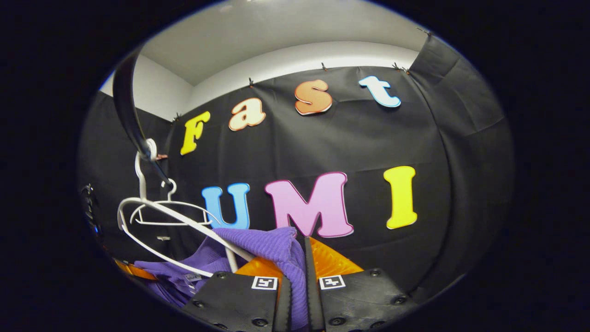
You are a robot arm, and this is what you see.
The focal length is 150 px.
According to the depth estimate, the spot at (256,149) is 66cm from the camera.
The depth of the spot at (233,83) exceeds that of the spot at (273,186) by 62cm.
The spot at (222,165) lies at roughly 69cm from the camera.
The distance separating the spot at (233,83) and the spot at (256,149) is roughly 118cm.
